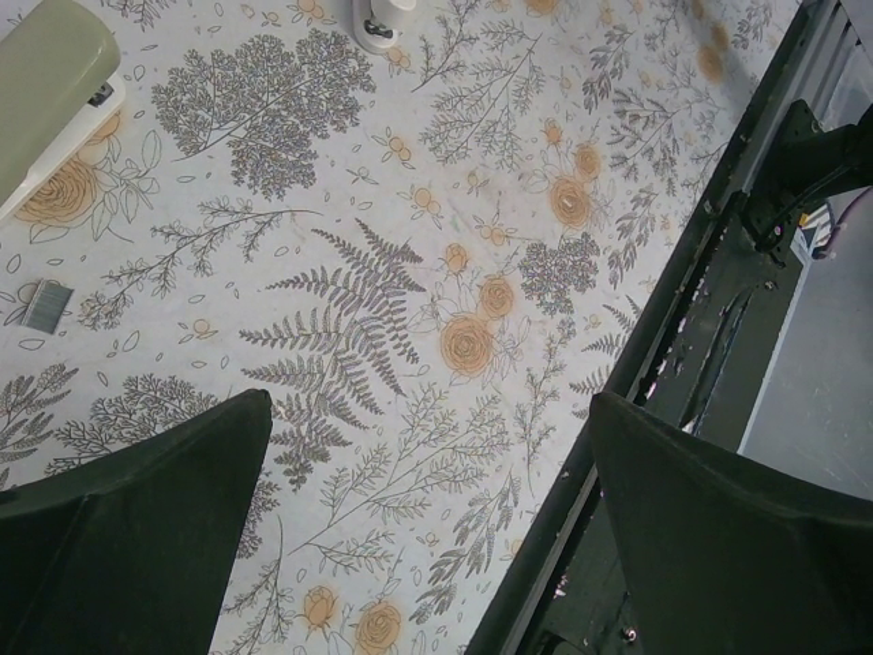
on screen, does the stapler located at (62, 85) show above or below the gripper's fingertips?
Above.
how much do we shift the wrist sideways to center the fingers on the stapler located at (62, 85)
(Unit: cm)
Left by 14.4 cm.
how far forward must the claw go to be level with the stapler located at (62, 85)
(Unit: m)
0.127 m.
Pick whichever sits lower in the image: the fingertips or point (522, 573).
Point (522, 573).
